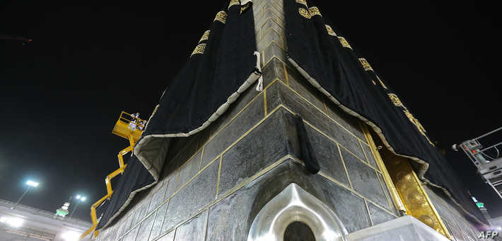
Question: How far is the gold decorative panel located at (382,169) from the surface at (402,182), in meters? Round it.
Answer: 1.4

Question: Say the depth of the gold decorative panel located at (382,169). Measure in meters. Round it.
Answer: 4.3

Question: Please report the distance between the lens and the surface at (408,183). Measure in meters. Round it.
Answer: 5.2

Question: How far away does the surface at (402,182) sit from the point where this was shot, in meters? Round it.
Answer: 5.3

